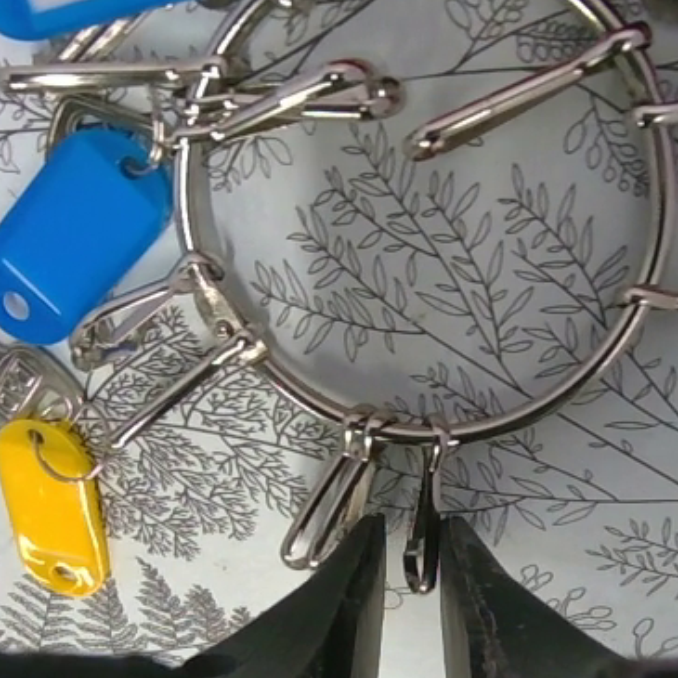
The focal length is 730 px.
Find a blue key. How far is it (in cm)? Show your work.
Location: (95, 210)
Edges: (22, 195), (120, 277)
Size in pixels = sqrt((120 - 22)^2 + (277 - 195)^2) = 128 px
True size ≈ 2.2 cm
Distance = focal length * true size / size in pixels = 730 * 2.2 / 128 = 12.5 cm
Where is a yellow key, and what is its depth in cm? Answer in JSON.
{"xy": [52, 515], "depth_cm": 16.3}
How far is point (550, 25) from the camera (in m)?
0.109
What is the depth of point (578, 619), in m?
0.156
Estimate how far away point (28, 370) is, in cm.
15.0
